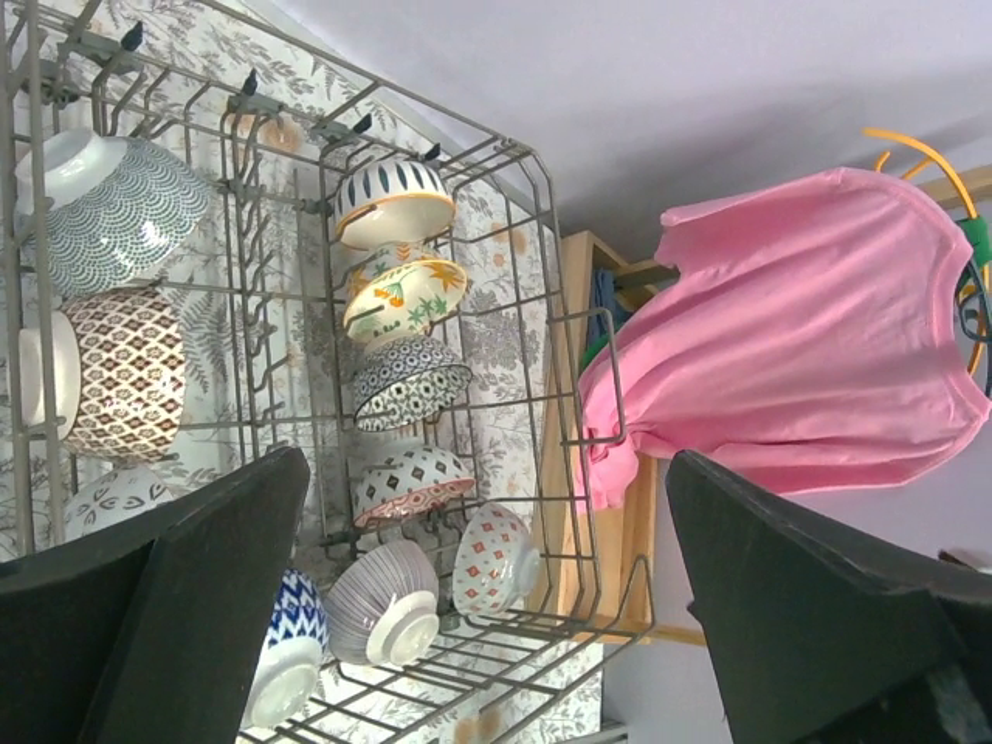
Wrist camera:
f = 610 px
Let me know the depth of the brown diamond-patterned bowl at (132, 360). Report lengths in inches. 13.2 inches
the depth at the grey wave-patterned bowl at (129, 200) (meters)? 0.339 meters
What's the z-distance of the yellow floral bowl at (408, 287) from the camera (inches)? 21.0 inches
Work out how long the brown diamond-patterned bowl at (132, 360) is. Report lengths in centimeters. 9.9 centimeters
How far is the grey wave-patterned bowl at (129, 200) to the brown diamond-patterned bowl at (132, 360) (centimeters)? 9.0 centimeters
